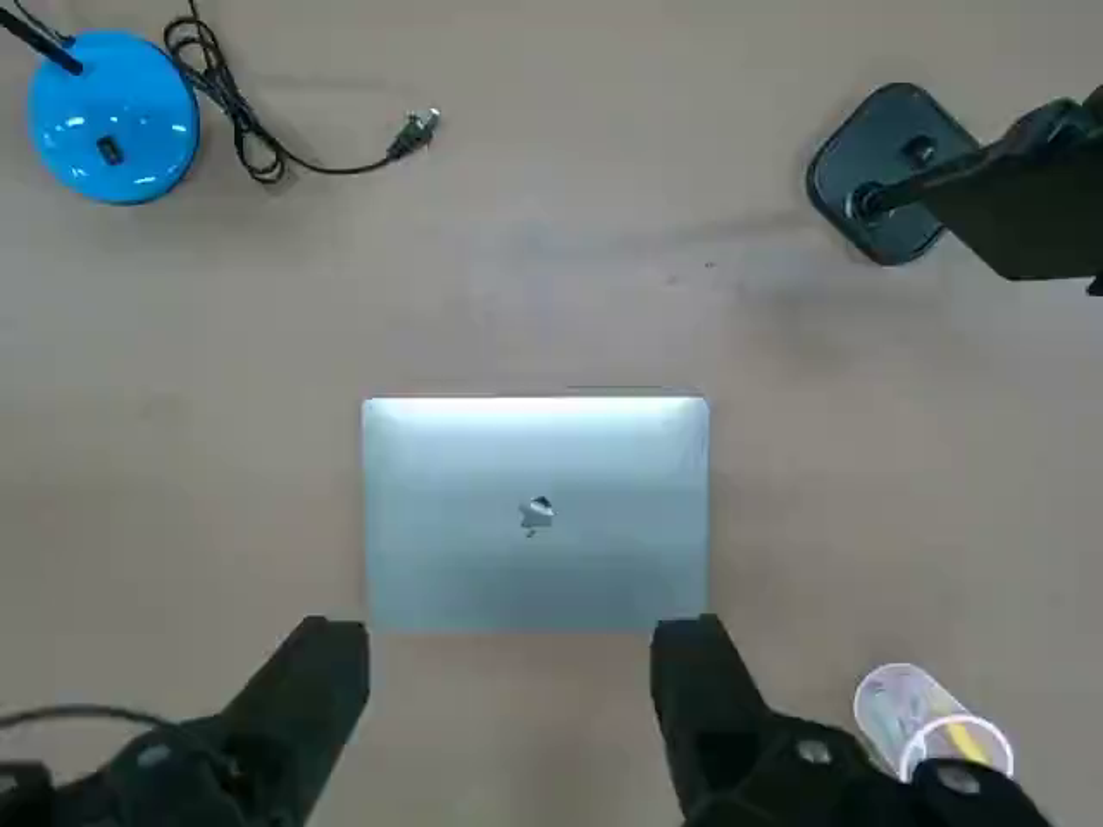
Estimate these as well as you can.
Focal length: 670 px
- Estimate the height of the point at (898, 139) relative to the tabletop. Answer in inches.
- It's 0.7 in up.
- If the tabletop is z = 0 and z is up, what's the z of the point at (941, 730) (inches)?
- It's 2.8 in up.
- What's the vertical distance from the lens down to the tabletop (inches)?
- It's 23.2 in up.
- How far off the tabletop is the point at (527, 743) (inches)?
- Its height is 0.0 in.
